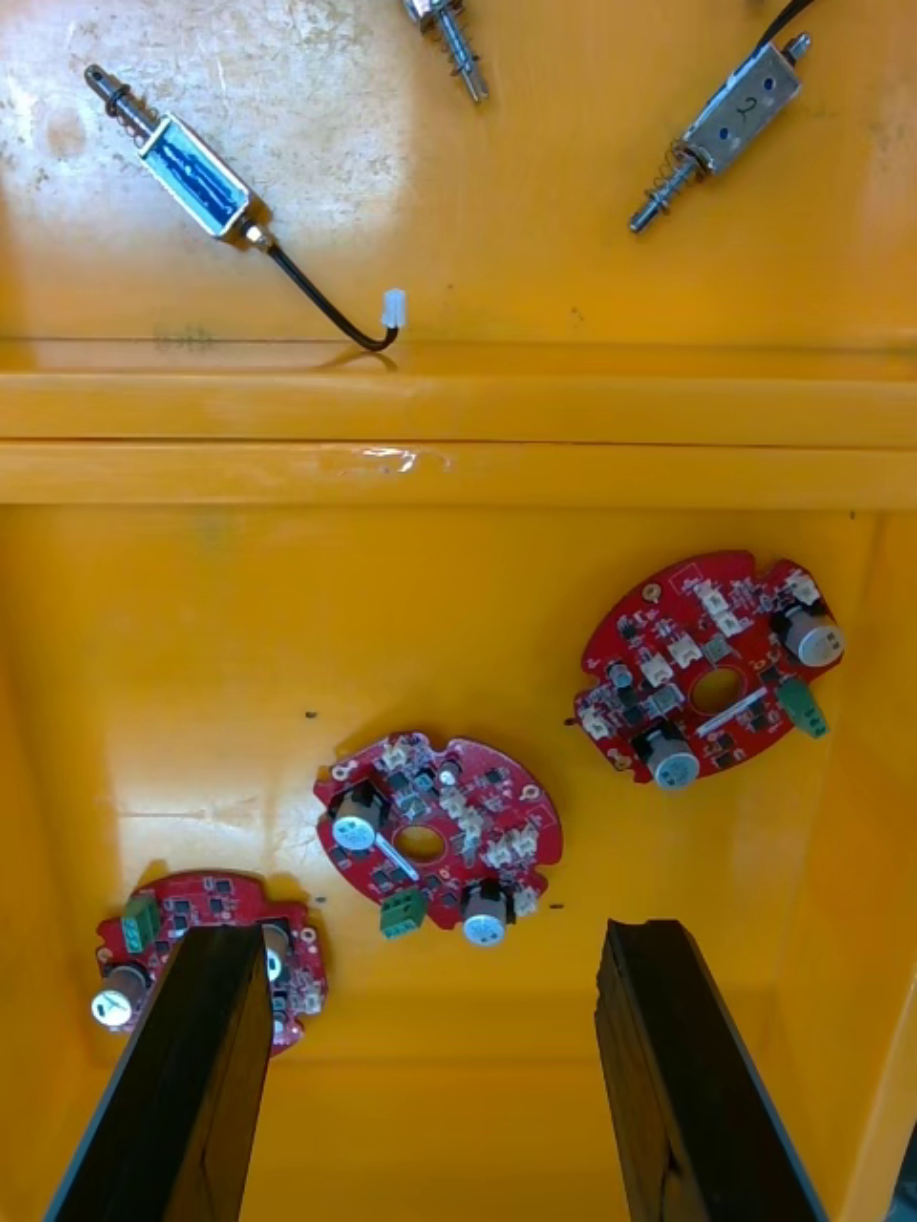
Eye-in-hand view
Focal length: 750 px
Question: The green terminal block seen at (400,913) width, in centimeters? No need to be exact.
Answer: ~2cm.

